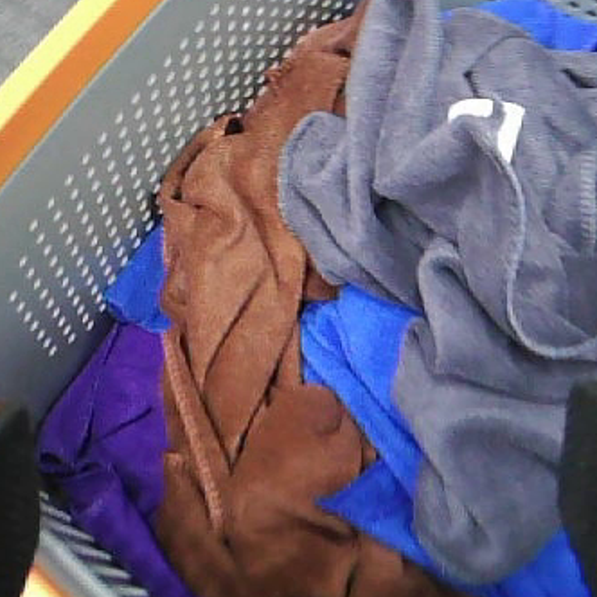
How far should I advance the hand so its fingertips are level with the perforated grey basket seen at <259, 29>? 307 mm
